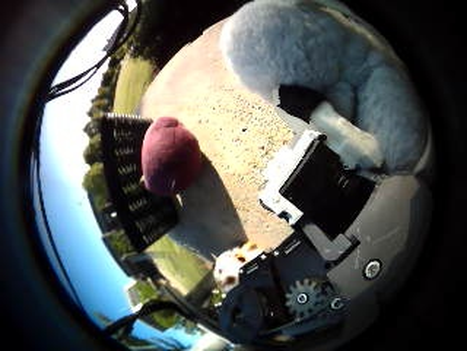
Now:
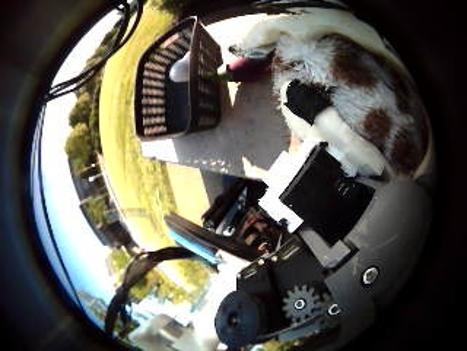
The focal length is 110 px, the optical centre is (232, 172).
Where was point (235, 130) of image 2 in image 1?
[194, 229]
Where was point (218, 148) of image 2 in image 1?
[188, 238]
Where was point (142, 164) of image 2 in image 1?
hidden
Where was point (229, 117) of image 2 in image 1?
[184, 216]
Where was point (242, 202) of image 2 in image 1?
hidden
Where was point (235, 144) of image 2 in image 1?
[199, 240]
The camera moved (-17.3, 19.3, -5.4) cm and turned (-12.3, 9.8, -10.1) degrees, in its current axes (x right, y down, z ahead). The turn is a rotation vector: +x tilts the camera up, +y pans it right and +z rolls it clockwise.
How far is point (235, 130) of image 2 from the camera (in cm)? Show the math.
Match in image 1: (194, 229)
Lens distortion: too large to triangulate
Depth by eye ≈ 31.6 cm
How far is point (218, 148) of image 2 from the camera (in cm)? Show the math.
Match in image 1: (188, 238)
Lens distortion: too large to triangulate
Depth by eye ≈ 36.4 cm
